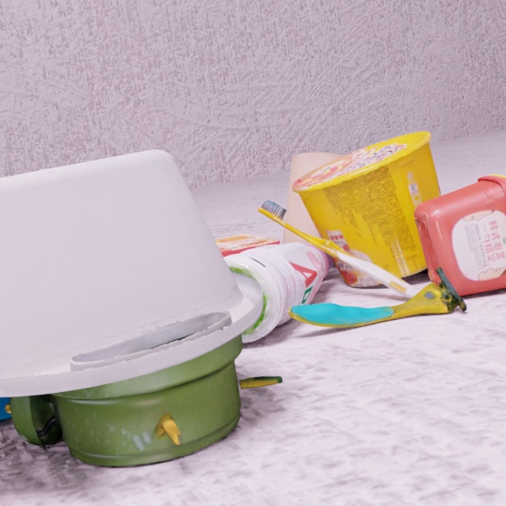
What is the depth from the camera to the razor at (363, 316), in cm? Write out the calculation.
Edges: (291, 316), (454, 288)
Actual span across the view: about 12.6 cm
Span in pixels = sqrt((454 - 291)^2 + (316 - 288)^2) = 165 px
Focal length: about 810 px
Depth = focal length * actual span / span in pixels = 810 * 12.6 / 165 = 61.9 cm
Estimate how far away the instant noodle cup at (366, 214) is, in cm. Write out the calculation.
Edges: (293, 190), (440, 191)
Actual span across the view: about 13.9 cm
Span in pixels = sqrt((440 - 293)^2 + (191 - 190)^2) = 147 px
Depth = focal length * actual span / span in pixels = 810 * 13.9 / 147 = 76.6 cm
